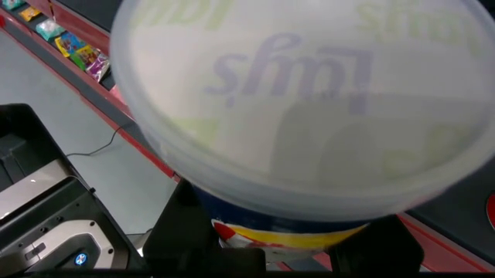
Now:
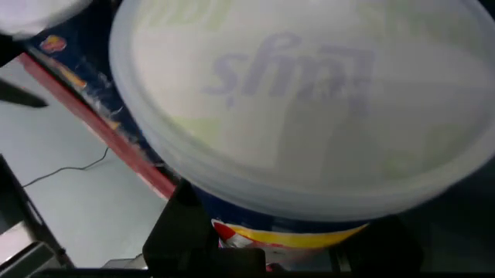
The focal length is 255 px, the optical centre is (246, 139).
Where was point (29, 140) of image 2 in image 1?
hidden
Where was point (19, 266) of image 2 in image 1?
[55, 197]
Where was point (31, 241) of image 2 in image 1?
[64, 177]
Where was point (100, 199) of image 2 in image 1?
[107, 183]
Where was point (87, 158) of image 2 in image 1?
[93, 144]
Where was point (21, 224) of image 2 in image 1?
[54, 163]
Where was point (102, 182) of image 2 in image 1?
[109, 167]
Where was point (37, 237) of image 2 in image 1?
[70, 174]
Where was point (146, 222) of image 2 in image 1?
[154, 203]
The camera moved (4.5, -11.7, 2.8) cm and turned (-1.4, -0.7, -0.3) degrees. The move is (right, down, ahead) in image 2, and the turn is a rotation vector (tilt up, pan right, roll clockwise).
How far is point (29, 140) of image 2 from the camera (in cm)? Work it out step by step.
In image 1: hidden, so can't triangulate
Depth by eye ≈ 152.5 cm
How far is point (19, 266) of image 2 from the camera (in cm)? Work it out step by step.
In image 1: (55, 197)
Lens distortion: small
Corrected for the turn = (55, 197) rotated by (1.4, 0.7, 0.3) degrees = (61, 189)
Shift in y = 189 - 266 = -77 px
Pixels from centre = 189 - 139 = 50 px
Depth = (focal length × move down - pixels from centre × move ahead) / shift = (255 × (-11.7) - 50 × 2.8) / (-77) = (-2983.5 - 140) / (-77) = -3123.5 / (-77) = 40.6 cm
